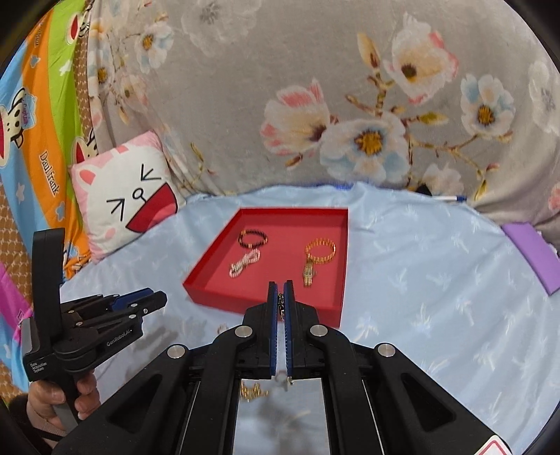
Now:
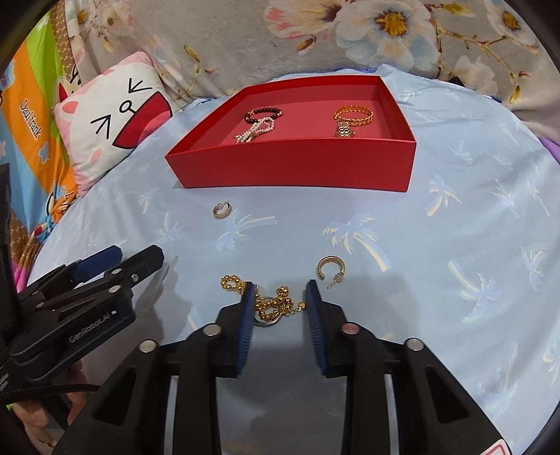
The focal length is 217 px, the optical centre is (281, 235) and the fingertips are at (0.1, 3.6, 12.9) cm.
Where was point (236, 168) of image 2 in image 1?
[231, 306]
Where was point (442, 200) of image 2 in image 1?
[364, 333]
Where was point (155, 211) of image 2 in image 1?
[173, 316]
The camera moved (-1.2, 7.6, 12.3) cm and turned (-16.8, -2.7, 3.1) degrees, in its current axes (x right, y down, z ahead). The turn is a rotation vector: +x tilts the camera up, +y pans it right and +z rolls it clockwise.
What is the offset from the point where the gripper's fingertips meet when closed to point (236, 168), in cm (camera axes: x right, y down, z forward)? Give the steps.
Same point in image 1: (231, 306)
Lens distortion: too large to triangulate
Depth ≈ 19.2 cm
Right of the camera ≈ -4.2 cm
Down from the camera ≈ -6.2 cm
Offset = (right, down, depth) - fingertips = (-4.2, -6.2, 19.2) - (0.1, 3.6, 12.9) = (-4.3, -9.8, 6.3) cm
Would closing now pinch that exact spot? no
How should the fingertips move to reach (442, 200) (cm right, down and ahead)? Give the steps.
Same point in image 1: (364, 333)
Lens distortion: too large to triangulate
Depth ≈ 14.5 cm
Right of the camera ≈ 13.7 cm
Down from the camera ≈ -2.9 cm
Offset = (right, down, depth) - fingertips = (13.7, -2.9, 14.5) - (0.1, 3.6, 12.9) = (13.6, -6.5, 1.6) cm
Would closing now pinch that exact spot? no
